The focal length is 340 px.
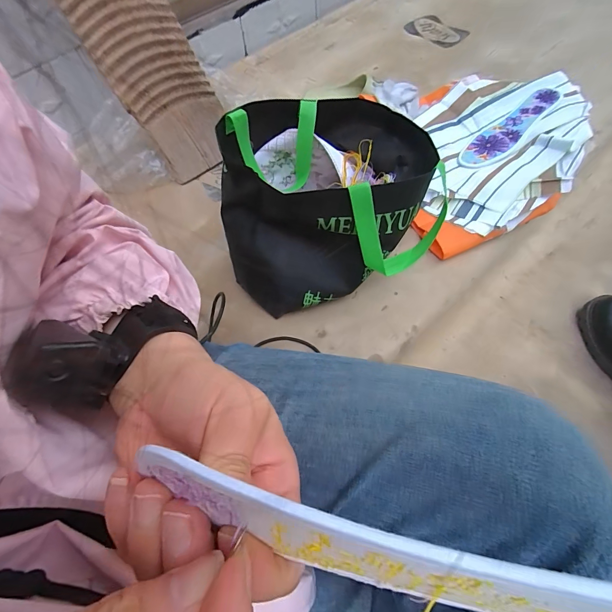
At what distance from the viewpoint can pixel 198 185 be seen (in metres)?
0.698

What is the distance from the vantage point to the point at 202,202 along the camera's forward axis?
704 mm

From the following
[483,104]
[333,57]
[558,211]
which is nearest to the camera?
[483,104]

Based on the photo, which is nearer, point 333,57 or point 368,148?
point 368,148

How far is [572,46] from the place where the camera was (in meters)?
0.884

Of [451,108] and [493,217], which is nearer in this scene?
[493,217]

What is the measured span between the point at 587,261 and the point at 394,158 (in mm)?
479

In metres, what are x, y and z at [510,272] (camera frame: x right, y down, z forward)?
(0.405, -0.066, 0.676)

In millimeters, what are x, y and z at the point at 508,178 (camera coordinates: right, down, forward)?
(349, -220, 587)

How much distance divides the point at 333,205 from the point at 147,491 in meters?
0.351

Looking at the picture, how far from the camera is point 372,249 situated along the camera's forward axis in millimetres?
433

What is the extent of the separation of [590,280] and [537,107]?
345 mm

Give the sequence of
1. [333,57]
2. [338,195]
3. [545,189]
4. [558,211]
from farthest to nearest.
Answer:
1. [333,57]
2. [558,211]
3. [545,189]
4. [338,195]

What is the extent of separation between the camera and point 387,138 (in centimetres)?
52.2

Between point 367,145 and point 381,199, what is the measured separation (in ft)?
0.509

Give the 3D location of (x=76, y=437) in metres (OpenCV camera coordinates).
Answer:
(-0.127, 0.073, 0.189)

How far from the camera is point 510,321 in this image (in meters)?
0.623

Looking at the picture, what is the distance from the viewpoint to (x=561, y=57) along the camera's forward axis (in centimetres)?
89.0

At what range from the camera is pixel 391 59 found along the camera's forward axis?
86.5cm

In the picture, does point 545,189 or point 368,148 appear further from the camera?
point 545,189

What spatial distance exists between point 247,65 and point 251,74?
0.071 feet

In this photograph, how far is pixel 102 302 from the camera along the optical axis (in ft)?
0.750

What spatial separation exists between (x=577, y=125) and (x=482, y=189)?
0.768ft
